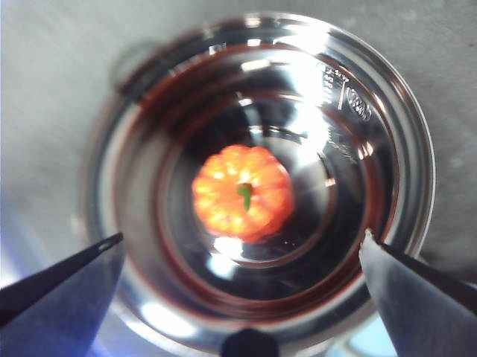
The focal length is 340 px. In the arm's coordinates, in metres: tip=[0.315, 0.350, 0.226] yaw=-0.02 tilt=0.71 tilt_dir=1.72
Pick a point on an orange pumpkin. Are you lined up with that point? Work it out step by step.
Orange pumpkin: at (242, 185)
Going straight down, the gripper lands at: (270, 269)
Error right in the image ≈ -0.014 m
Error up in the image ≈ 0.055 m
Image right, in the arm's axes = (cos(yaw), sin(yaw)) = (cos(-0.02), sin(-0.02)) = (1.000, -0.020)
Image up, in the arm's axes = (-sin(yaw), cos(yaw)) = (0.020, 1.000)
Move = error right × image right + error up × image up = -0.014 × (1.000, -0.020) + 0.055 × (0.020, 1.000) = (-0.013, 0.055) m
New position = tip + move = (0.315, 0.350) + (-0.013, 0.055) = (0.302, 0.405) m
Distance to move = √((-0.013)² + 0.055²) = 0.057 m
Lined up (within 0.02 m)? 0.057 ≥ 0.02, so no
